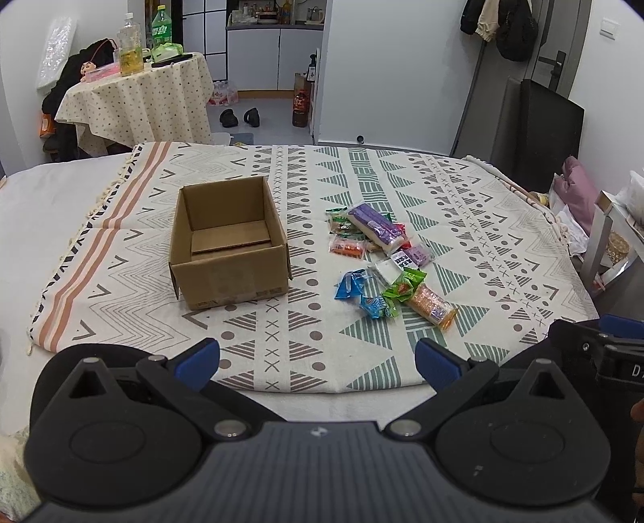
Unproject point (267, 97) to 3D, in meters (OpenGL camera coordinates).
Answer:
(-0.499, 1.690, -2.583)

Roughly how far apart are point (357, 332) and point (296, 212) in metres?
0.292

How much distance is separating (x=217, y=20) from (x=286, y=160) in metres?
2.955

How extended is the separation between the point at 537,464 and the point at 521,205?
0.858 meters

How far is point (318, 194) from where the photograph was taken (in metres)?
0.667

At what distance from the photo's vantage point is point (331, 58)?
1391 mm

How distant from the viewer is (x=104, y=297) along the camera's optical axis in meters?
0.409

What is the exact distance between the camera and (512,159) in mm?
842

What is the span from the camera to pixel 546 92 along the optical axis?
661 mm

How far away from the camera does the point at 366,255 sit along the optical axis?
0.535m

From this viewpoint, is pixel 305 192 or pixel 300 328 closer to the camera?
pixel 300 328

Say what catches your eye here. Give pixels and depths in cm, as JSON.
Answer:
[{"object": "open brown cardboard box", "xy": [230, 246], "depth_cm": 51.2}]

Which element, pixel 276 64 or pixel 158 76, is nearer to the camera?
pixel 158 76

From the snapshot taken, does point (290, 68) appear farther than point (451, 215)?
Yes

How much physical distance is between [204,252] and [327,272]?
8.53 inches

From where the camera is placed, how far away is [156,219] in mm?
575

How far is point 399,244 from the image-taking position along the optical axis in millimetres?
513

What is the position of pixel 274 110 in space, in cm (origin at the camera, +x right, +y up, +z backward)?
(-37.9, 136.5, -232.3)
